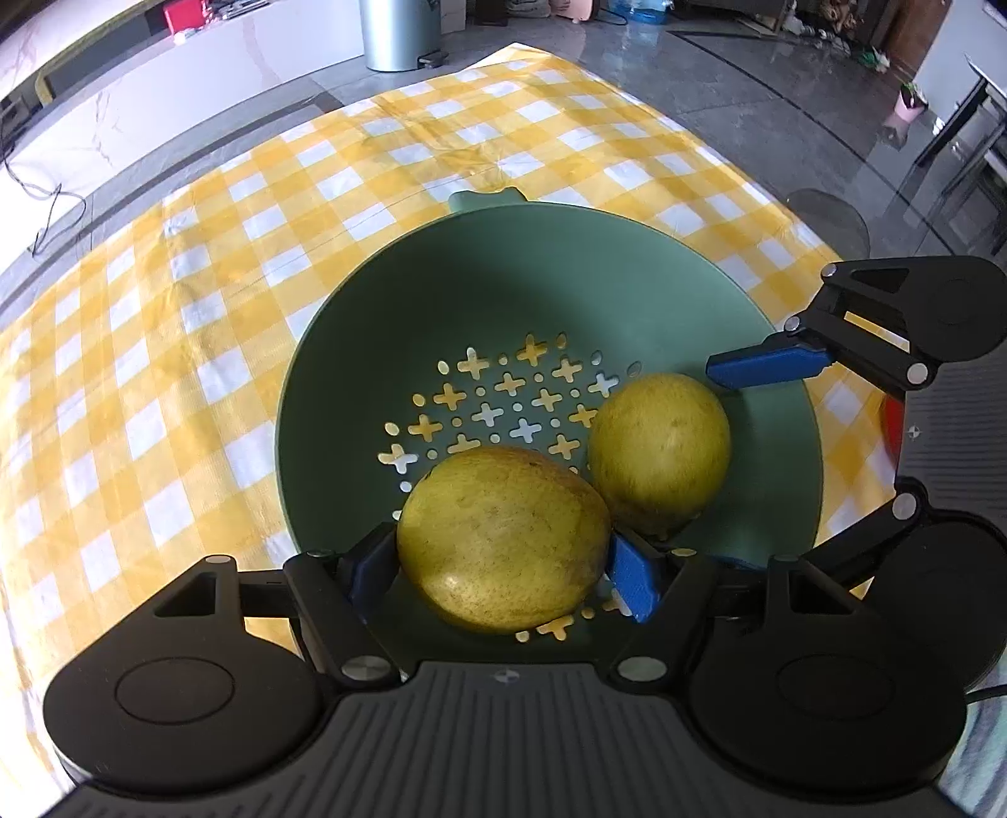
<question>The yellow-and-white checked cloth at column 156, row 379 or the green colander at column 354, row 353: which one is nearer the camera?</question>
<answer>the green colander</answer>
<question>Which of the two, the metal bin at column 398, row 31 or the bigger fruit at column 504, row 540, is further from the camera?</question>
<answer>the metal bin</answer>
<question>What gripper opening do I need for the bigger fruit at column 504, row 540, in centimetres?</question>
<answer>5.7cm</answer>
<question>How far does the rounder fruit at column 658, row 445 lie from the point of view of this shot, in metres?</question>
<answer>0.154m</answer>
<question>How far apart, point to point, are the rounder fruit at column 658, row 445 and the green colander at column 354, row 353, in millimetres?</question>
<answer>124mm</answer>
